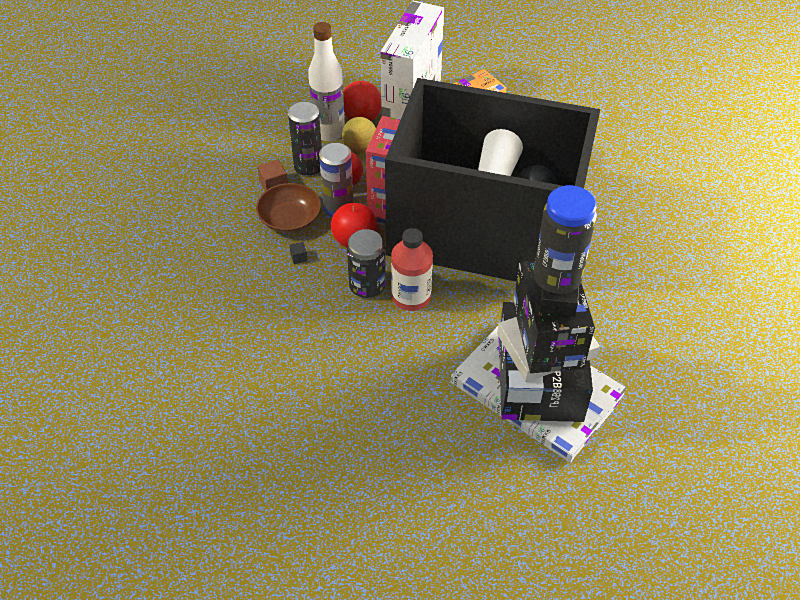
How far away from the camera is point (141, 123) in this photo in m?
1.879

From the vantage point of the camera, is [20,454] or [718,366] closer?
[20,454]

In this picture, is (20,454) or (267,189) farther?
(267,189)

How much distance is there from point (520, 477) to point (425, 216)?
1.437ft

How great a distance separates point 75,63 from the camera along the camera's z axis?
6.531 feet

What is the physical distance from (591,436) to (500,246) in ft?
1.101

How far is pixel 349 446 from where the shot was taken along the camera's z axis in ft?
4.736

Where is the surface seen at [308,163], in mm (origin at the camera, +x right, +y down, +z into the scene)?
(-162, -242, 1763)

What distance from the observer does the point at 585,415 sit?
143.2 cm

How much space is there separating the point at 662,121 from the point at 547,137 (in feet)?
1.216

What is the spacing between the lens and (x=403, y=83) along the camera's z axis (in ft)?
5.702

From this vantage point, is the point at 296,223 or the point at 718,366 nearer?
the point at 718,366

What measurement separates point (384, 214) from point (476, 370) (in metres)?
0.348

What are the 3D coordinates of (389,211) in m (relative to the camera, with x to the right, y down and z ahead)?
(-0.017, -0.142, 1.589)

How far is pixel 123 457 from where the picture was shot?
1431 mm

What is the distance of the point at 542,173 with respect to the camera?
5.288 ft

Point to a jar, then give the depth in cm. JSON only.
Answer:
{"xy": [564, 239], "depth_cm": 120.3}

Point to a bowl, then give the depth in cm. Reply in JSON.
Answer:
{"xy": [288, 207], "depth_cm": 173.8}

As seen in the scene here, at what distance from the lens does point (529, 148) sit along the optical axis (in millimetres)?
1659
